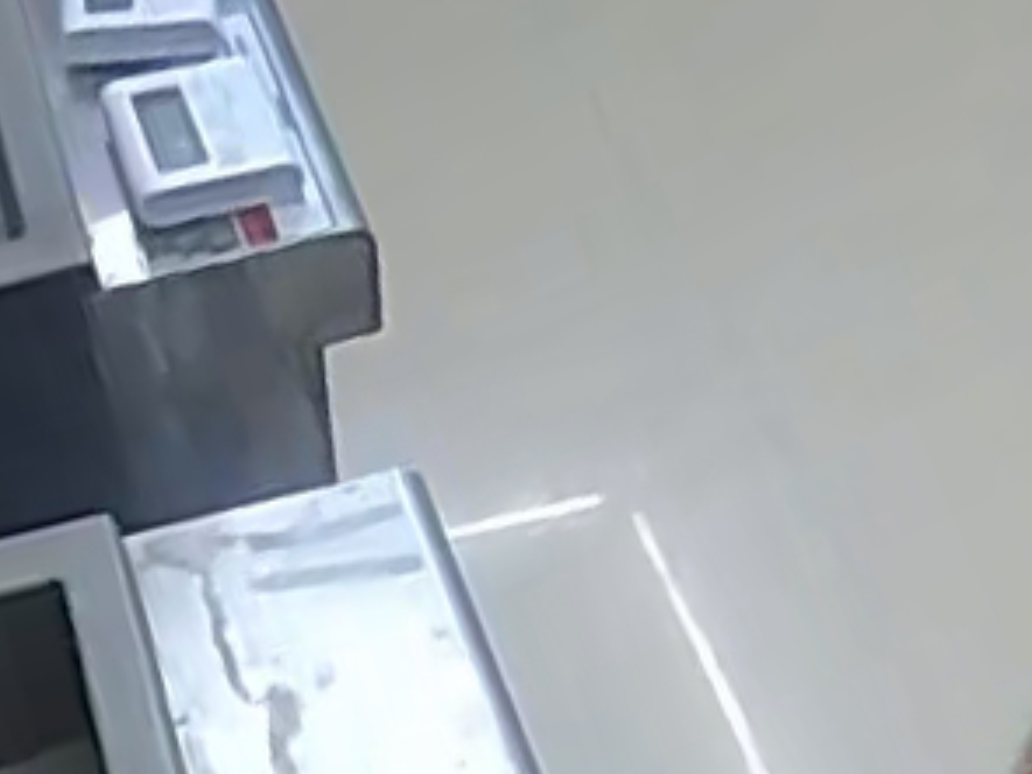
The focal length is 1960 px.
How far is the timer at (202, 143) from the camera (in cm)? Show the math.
Edge pixels: (113, 164), (289, 122)
True size ≈ 5.7 cm
Apparent size = √((289 − 113)² + (164 − 122)²) = 181 px
Distance = focal length × true size ÷ apparent size = 1960 × 5.7 ÷ 181 = 61.7 cm
